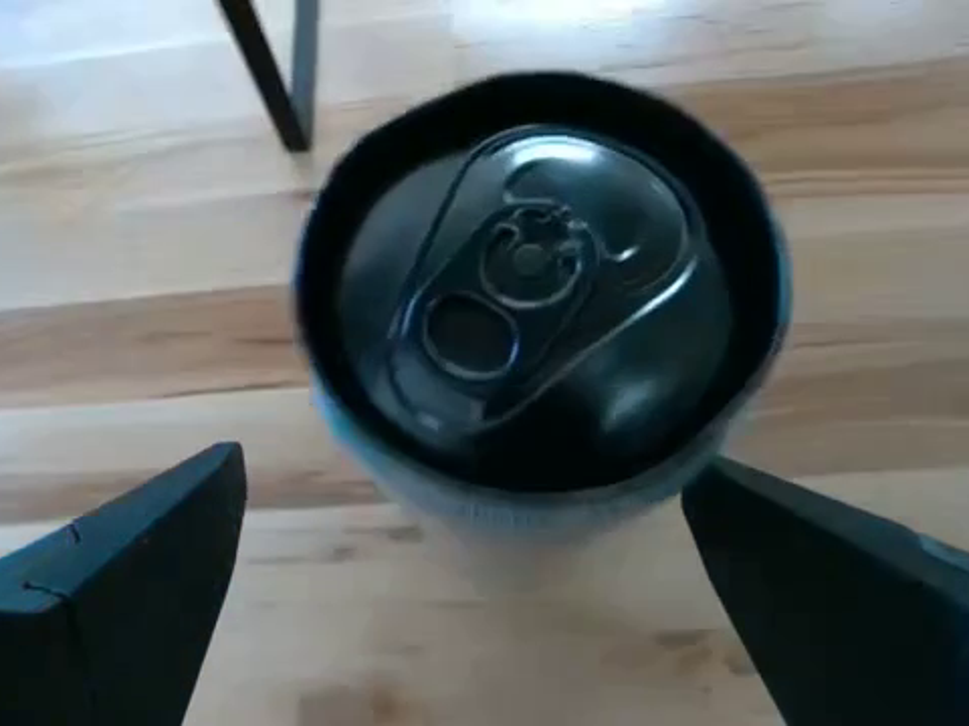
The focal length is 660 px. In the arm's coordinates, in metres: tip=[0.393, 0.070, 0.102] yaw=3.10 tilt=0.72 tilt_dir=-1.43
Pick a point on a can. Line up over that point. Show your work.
Can: pixel (537, 303)
Where the gripper would land: (482, 472)
Error right in the picture ≈ 0.010 m
Error up in the picture ≈ 0.021 m
Picture right, in the arm's axes = (cos(yaw), sin(yaw)) = (cos(3.10), sin(3.10)) = (-0.999, 0.042)
Picture up, in the arm's axes = (-sin(yaw), cos(yaw)) = (-0.042, -0.999)
Move = error right · picture right + error up · picture up = 0.010 · (-0.999, 0.042) + 0.021 · (-0.042, -0.999) = (-0.011, -0.021) m
Target = tip + move = (0.393, 0.070) + (-0.011, -0.021) = (0.382, 0.049) m
Length of the move = √((-0.011)² + (-0.021)²) = 0.024 m
Lined up already (within 0.02 m)? 0.024 ≥ 0.02, so no
